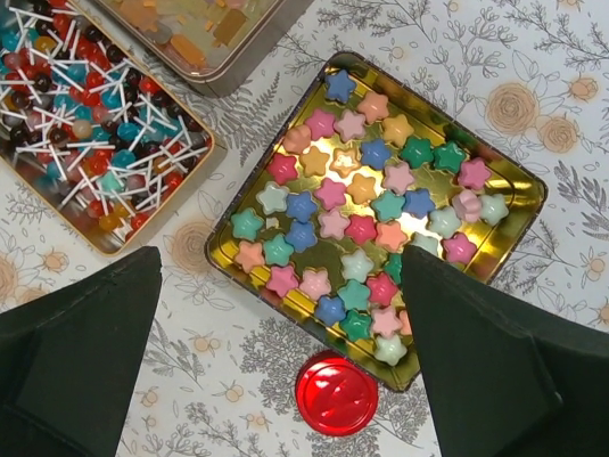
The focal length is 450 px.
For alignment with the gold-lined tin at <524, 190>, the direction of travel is right.
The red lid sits 0.338 metres from the camera.
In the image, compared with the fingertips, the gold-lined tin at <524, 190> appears higher.
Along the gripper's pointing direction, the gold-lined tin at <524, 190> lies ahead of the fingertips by 0.122 metres.
